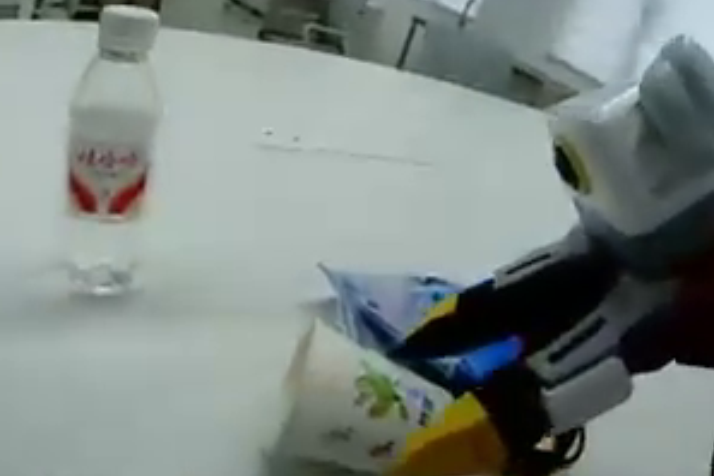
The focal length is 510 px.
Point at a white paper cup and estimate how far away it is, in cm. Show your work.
Pixel: (352, 405)
Opposite edges: (324, 463), (383, 356)
Size in pixels = √((383 - 324)² + (463 - 356)²) = 122 px
Real size ≈ 6.1 cm
Distance from the camera = focal length × real size / size in pixels = 510 × 6.1 / 122 = 25.5 cm
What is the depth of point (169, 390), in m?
0.282
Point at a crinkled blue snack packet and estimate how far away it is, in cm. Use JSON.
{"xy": [383, 308], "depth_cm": 34.3}
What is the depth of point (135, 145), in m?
0.267
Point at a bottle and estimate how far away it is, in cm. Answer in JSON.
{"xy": [116, 106], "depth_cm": 25.0}
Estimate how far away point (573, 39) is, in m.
2.472
